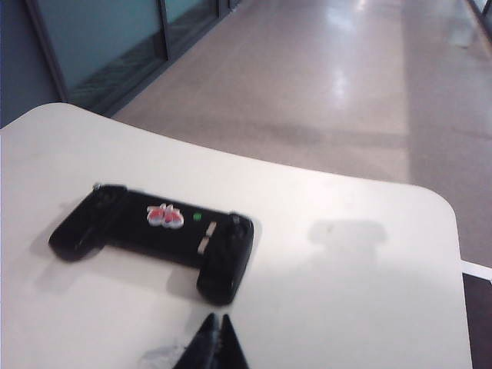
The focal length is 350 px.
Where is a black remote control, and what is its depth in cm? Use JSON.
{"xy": [209, 240], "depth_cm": 39.3}
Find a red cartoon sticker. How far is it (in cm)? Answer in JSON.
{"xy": [167, 217], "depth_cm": 42.8}
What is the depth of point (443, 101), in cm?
198.5
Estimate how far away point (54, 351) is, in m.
0.326
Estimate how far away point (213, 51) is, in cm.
240.0
